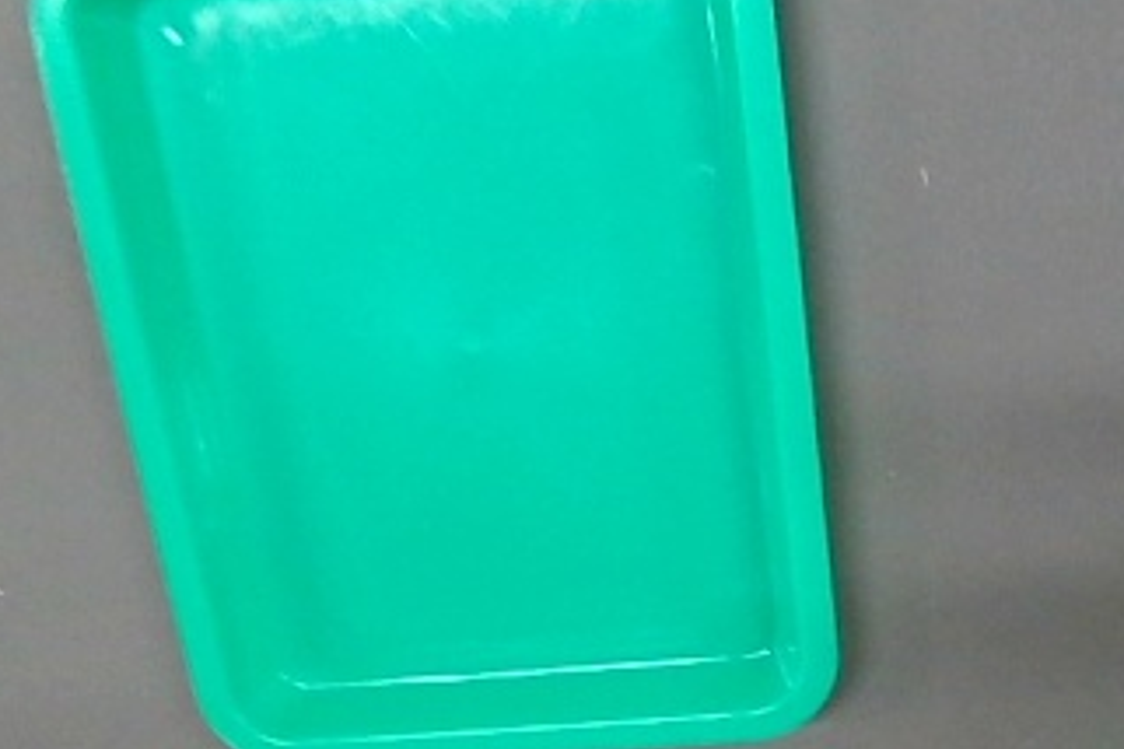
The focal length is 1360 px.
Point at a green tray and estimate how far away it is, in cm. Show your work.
Position in the image: (428, 148)
Edge pixels: (108, 353), (801, 279)
Span in the image = √((801 - 108)² + (353 - 279)²) = 697 px
Real span ≈ 26.6 cm
Depth = focal length × real span / span in the image = 1360 × 26.6 / 697 = 51.9 cm
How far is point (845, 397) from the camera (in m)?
0.524
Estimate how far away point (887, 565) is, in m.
0.543
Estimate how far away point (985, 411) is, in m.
0.521
